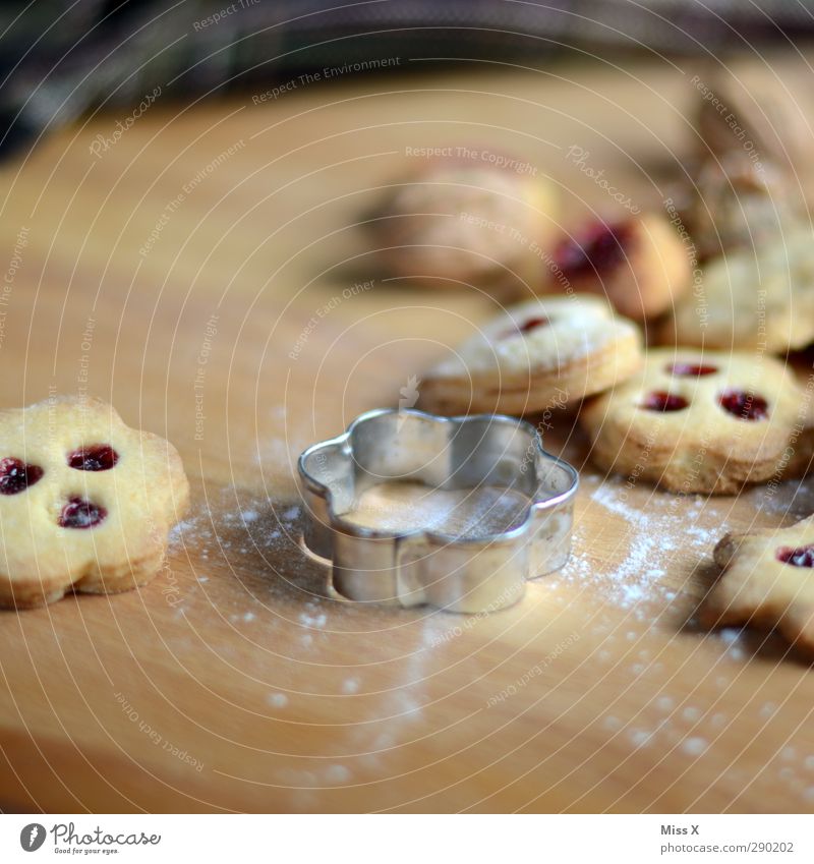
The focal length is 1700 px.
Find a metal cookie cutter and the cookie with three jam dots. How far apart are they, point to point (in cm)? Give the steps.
Metal cookie cutter: pixel (433, 550), depth ≈ 29.5 cm
Cookie with three jam dots: pixel (535, 359), depth ≈ 33.8 cm
Difference in the image plane ≈ 4.1 cm
Depth difference = 33.8 - 29.5 = 4.3 cm
Straight-line distance = √(difference in the image plane² + depth difference²) = √(4.1² + 4.3²) = 5.9 cm
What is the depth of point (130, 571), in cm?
30.1
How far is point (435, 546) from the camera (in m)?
0.29
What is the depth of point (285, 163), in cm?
46.0
